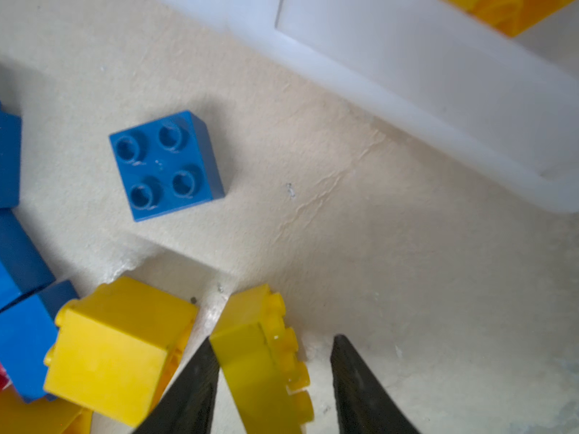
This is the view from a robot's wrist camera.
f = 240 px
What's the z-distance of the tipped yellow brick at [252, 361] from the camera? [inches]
3.2 inches

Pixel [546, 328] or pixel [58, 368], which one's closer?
Pixel [58, 368]

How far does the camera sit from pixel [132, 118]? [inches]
4.2 inches

